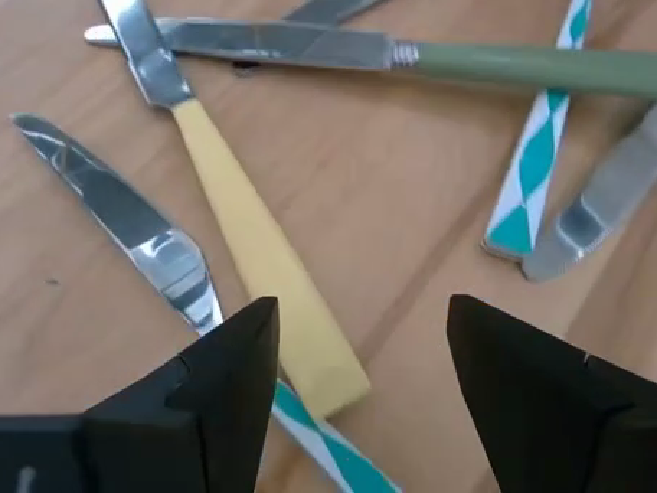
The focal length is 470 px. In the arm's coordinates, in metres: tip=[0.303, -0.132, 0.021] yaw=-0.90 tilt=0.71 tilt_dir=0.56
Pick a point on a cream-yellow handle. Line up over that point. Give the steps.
Cream-yellow handle: pixel (324, 372)
Going straight down, the gripper lands at: (346, 335)
Gap right in the picture: about -0.006 m
Gap up in the picture: about -0.011 m
Picture right, in the arm's axes = (cos(yaw), sin(yaw)) = (cos(-0.90), sin(-0.90)) = (0.622, -0.783)
Picture up, in the arm's axes = (-sin(yaw), cos(yaw)) = (0.783, 0.622)
Move = gap right * picture right + gap up * picture up = -0.006 * (0.622, -0.783) + (-0.011) * (0.783, 0.622) = (-0.012, -0.002) m
Goal = tip + move = (0.303, -0.132) + (-0.012, -0.002) = (0.291, -0.134) m
Distance to move = sqrt((-0.012)^2 + (-0.002)^2) = 0.012 m
Already lined up (within 0.02 m)? 0.012 < 0.02, so yes
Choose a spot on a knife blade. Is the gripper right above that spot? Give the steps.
Knife blade: pixel (159, 247)
Going straight down, the gripper lands at: (346, 335)
Gap right in the picture: about -0.056 m
Gap up in the picture: about 0.027 m
Picture right, in the arm's axes = (cos(yaw), sin(yaw)) = (cos(-0.90), sin(-0.90)) = (0.622, -0.783)
Picture up, in the arm's axes = (-sin(yaw), cos(yaw)) = (0.783, 0.622)
Move = gap right * picture right + gap up * picture up = -0.056 * (0.622, -0.783) + 0.027 * (0.783, 0.622) = (-0.014, 0.061) m
Goal = tip + move = (0.303, -0.132) + (-0.014, 0.061) = (0.289, -0.071) m
Distance to move = sqrt((-0.014)^2 + 0.061^2) = 0.063 m
Lined up (within 0.02 m)? 0.063 >= 0.02, so no
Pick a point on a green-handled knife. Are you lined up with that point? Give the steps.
Green-handled knife: pixel (636, 74)
Going straight down, the gripper lands at: (346, 335)
Gap right in the picture: about 0.098 m
Gap up in the picture: about 0.086 m
Picture right, in the arm's axes = (cos(yaw), sin(yaw)) = (cos(-0.90), sin(-0.90)) = (0.622, -0.783)
Picture up, in the arm's axes = (-sin(yaw), cos(yaw)) = (0.783, 0.622)
Move = gap right * picture right + gap up * picture up = 0.098 * (0.622, -0.783) + 0.086 * (0.783, 0.622) = (0.128, -0.023) m
Goal = tip + move = (0.303, -0.132) + (0.128, -0.023) = (0.431, -0.155) m
Distance to move = sqrt(0.128^2 + (-0.023)^2) = 0.130 m
Lined up (within 0.02 m)? 0.130 >= 0.02, so no
